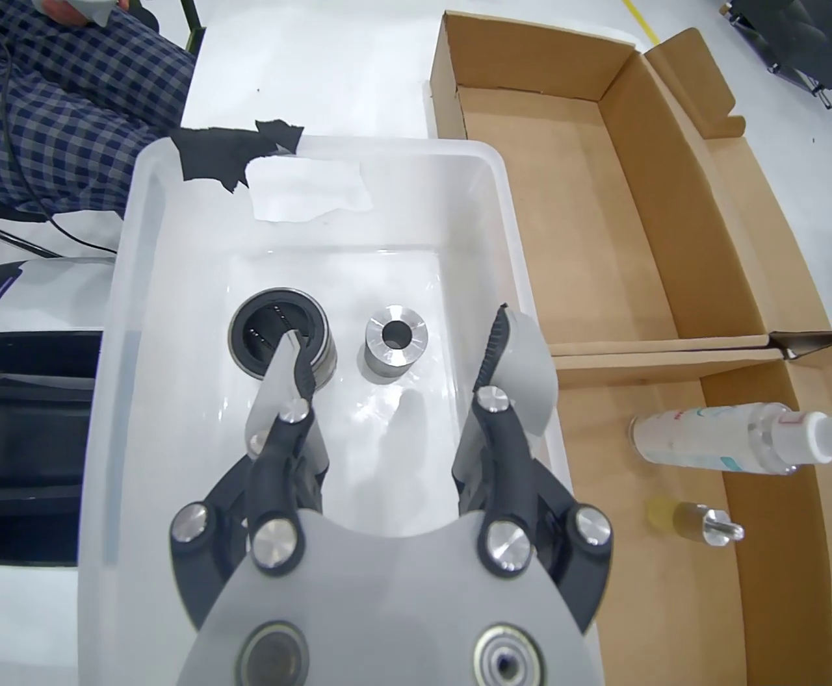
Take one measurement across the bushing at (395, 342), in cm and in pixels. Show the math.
Real span ≈ 3.8 cm
Edge pixels: (370, 318), (415, 361)
Span in pixels = √((415 − 370)² + (361 − 318)²) = 62 px
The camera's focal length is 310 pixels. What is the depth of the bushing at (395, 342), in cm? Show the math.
Distance from the camera = focal length × real span ÷ span in pixels = 310 × 3.8 ÷ 62 = 19.0 cm
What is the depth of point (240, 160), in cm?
16.9
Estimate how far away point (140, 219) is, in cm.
14.6
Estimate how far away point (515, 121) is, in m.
0.320
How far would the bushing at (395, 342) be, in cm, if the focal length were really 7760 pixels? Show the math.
Distance from the camera = focal length × real span ÷ span in pixels = 7760 × 3.8 ÷ 62 = 475.6 cm
